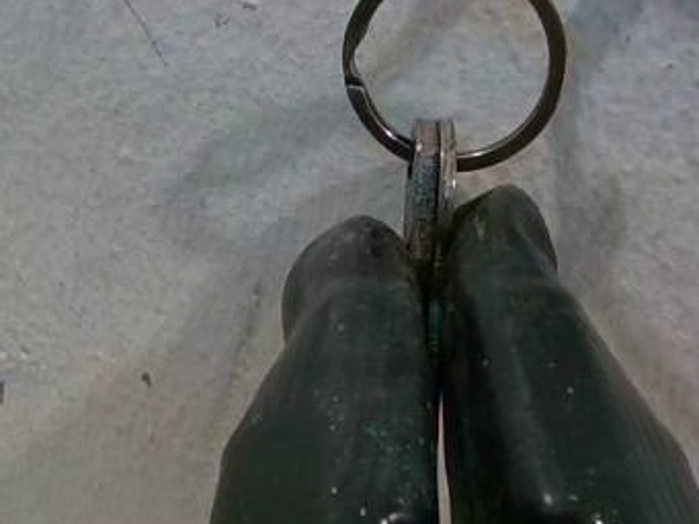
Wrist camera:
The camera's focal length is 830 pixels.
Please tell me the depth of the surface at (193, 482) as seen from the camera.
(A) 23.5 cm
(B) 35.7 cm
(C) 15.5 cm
(C)

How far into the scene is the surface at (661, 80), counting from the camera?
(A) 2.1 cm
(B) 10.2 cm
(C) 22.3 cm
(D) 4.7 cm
(B)

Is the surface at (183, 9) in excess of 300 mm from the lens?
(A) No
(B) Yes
(A)

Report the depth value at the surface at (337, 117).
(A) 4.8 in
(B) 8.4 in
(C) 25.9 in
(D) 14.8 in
(A)

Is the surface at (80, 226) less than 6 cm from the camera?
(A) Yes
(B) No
(B)

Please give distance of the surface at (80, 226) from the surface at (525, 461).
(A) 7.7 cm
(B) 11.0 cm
(B)

